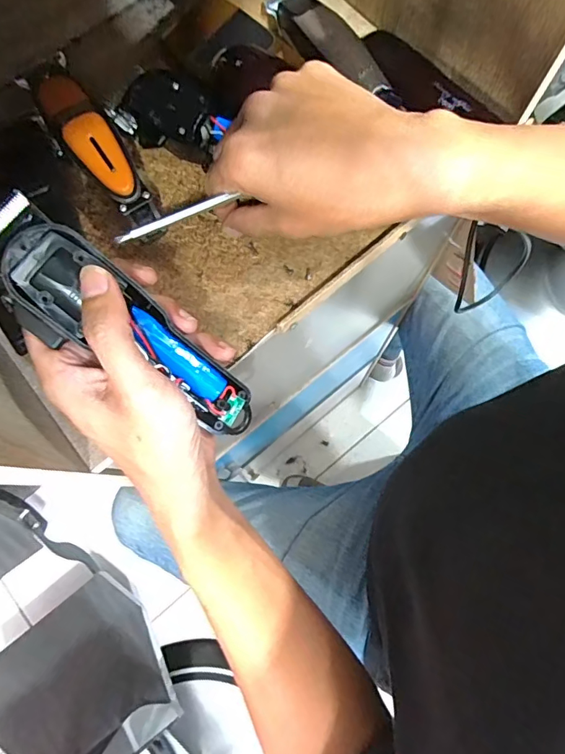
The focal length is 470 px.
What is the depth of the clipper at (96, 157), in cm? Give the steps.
Opposite edges: (35, 75), (160, 215)
Real span ≈ 13.3 cm
Span in pixels = √((160 − 35)² + (215 − 75)²) = 188 px
Depth = focal length × real span / span in pixels = 470 × 13.3 / 188 = 33.2 cm
